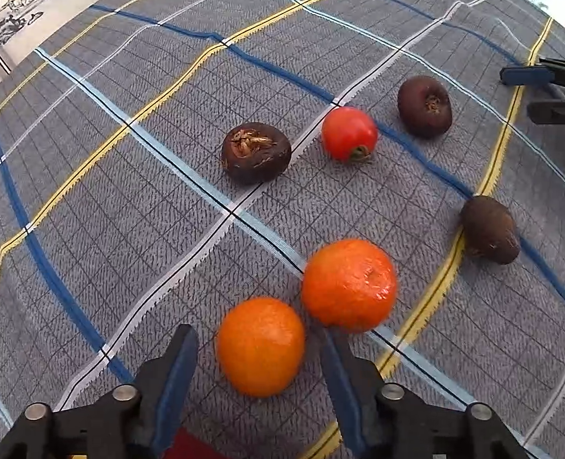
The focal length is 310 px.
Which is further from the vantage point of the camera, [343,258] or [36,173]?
[36,173]

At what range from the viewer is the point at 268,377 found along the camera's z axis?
0.108m

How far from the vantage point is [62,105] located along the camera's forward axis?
21.2 cm

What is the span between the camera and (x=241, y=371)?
0.108m

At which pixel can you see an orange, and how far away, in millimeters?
(260, 346), 109 millimeters

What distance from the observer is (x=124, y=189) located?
17.3 cm

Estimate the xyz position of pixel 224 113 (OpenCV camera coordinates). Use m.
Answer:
(-0.037, -0.077, 0.193)

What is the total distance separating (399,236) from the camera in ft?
0.517

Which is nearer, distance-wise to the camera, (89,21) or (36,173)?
(36,173)

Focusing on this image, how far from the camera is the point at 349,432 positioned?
0.070 m

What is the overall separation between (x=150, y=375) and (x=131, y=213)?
113 millimetres

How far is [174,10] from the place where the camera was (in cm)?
26.4

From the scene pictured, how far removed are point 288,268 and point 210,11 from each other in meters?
0.273

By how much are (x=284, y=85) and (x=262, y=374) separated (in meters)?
0.181

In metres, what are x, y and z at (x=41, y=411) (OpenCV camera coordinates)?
(-0.063, 0.047, 0.054)

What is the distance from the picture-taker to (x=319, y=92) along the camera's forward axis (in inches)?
7.86

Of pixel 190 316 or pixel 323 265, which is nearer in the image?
pixel 323 265

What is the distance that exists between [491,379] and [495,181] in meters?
0.123
